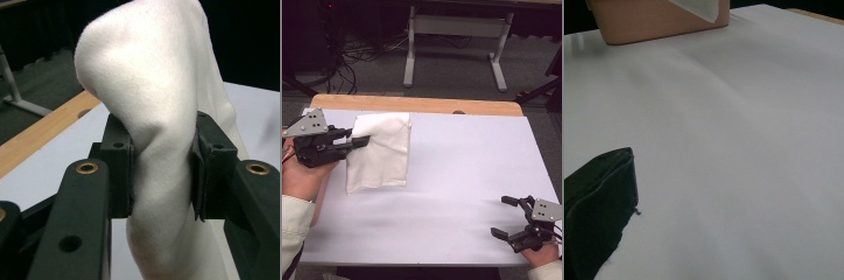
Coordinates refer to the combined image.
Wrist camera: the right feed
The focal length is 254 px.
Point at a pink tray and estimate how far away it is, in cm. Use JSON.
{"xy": [656, 17], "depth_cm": 42.8}
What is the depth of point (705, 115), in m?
0.25
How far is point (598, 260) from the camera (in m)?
0.06
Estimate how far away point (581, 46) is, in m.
0.44
